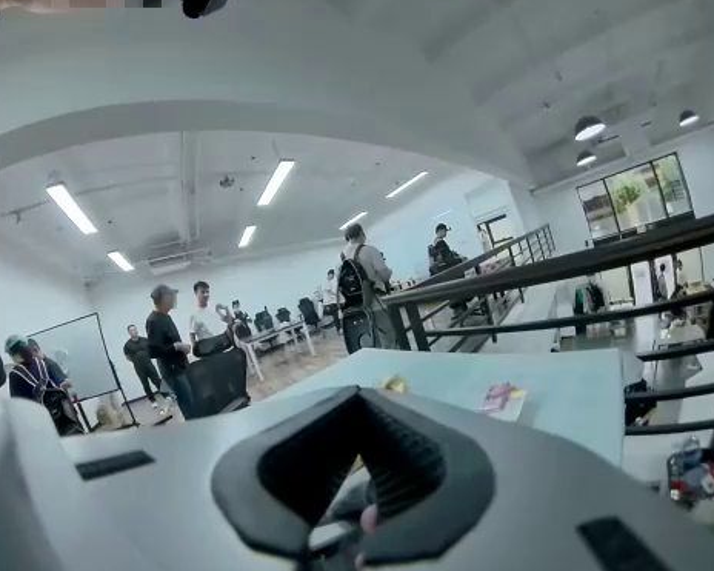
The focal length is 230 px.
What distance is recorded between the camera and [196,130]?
2.960 feet

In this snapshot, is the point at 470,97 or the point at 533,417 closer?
the point at 533,417

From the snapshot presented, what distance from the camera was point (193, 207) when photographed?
3.385 m

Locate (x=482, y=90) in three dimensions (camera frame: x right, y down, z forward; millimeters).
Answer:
(1998, -3136, 2758)

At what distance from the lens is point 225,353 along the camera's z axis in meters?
1.466

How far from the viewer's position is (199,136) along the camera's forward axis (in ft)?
6.763

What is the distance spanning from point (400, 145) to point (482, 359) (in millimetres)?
1792

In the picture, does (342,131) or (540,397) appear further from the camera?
(342,131)

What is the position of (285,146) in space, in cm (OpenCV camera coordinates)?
(-113.9, -216.8, 325.4)

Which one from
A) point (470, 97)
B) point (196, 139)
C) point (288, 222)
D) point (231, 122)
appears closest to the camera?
point (231, 122)

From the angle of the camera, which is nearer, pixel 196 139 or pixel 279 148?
pixel 196 139

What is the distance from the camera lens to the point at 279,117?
1.067m

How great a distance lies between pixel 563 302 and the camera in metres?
5.375

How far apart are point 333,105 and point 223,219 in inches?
179.97

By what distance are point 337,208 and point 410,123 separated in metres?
4.454

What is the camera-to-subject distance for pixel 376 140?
1.610 m

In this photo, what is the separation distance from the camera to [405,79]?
182.5 cm

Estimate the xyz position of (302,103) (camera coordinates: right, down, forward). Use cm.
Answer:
(-30.7, -99.1, 106.1)

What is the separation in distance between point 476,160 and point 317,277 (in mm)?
4722

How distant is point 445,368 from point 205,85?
5.230 feet

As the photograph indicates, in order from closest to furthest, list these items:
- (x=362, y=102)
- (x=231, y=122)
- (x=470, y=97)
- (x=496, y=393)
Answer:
(x=496, y=393) < (x=231, y=122) < (x=362, y=102) < (x=470, y=97)

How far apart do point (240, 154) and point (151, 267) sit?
326.8 cm

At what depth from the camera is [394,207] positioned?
18.367 ft
